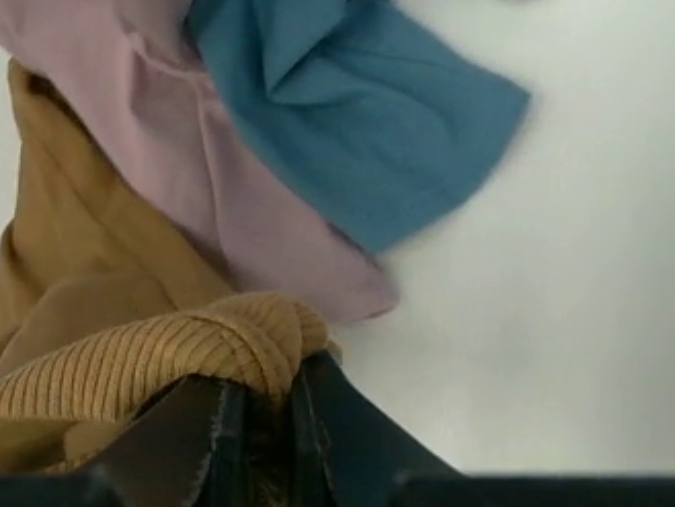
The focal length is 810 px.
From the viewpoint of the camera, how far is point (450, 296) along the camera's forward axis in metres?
0.379

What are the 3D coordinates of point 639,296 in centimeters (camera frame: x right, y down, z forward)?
(12.7, 1.8, 35.0)

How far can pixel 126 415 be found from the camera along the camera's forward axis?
0.377 ft

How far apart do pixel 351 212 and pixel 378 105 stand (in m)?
0.055

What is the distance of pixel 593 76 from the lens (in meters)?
0.372

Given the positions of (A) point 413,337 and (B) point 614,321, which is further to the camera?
(A) point 413,337

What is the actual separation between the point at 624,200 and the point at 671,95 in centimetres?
5.0

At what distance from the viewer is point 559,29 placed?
0.381 metres

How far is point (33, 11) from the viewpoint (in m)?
0.426

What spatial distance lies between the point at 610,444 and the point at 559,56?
0.574 feet

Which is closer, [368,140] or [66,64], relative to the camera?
[368,140]

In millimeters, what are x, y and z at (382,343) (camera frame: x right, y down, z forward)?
(21, 43, 388)

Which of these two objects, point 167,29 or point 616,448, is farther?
point 167,29

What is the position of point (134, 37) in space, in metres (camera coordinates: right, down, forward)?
(-0.104, -0.110, 0.401)

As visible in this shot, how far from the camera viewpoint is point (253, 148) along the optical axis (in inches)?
15.28

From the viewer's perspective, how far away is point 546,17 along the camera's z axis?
0.385m

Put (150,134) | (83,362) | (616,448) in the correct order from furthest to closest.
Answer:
(150,134), (616,448), (83,362)

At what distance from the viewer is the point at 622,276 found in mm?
354

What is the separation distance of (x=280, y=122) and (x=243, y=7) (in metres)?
0.058

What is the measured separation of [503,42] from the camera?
1.281 ft

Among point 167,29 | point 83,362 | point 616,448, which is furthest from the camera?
point 167,29

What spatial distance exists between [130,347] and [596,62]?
31.2cm

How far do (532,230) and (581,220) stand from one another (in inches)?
0.85
